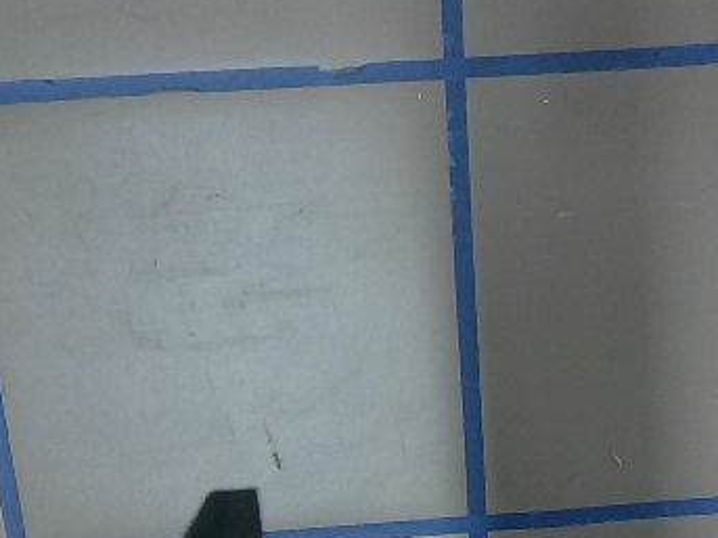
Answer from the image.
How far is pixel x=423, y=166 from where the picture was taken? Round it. 48 cm
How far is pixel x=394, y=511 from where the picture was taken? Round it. 52 cm
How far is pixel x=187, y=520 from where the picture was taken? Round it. 53 cm
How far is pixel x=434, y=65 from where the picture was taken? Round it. 46 cm
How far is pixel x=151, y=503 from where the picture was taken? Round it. 53 cm
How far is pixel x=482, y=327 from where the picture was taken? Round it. 49 cm
